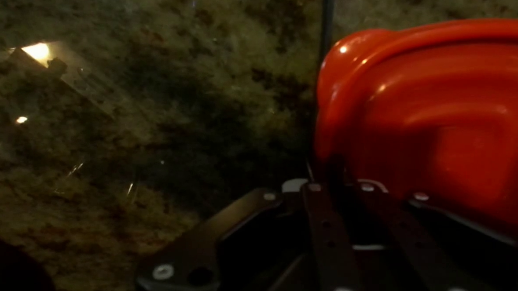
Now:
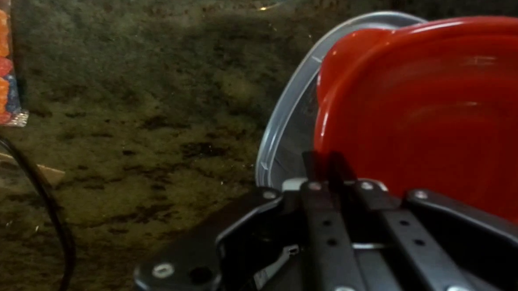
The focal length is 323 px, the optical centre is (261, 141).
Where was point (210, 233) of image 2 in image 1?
on the gripper
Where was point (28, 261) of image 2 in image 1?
[203, 199]
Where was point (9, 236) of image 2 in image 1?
[207, 145]
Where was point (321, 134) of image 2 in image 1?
moved
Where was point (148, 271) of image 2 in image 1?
on the gripper
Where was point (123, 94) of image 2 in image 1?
out of view
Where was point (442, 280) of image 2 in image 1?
on the gripper
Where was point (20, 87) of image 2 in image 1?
out of view
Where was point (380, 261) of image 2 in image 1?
on the gripper
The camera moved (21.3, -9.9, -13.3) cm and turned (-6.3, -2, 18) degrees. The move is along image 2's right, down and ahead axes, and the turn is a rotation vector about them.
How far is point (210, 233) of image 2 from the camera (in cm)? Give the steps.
Same point in image 1: it moves with the camera, so can't triangulate
Estimated depth: about 9.9 cm
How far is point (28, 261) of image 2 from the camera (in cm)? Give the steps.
Same point in image 1: (203, 199)
Lens distortion: small
With the camera's turn undone = (203, 199) rotated by (6.3, 2, -18) degrees = (230, 176)
Disparity in x = 230 - 28 = 202 px
Pixels from centre = 230 - 261 = -31 px
Depth = (focal length * move right - pixels from centre * move ahead) / disparity = (323 * 21.3 - (-31) * (-13.3)) / 202 = (6879.9 - 412.3) / 202 = 6467.6 / 202 = 32.0 cm
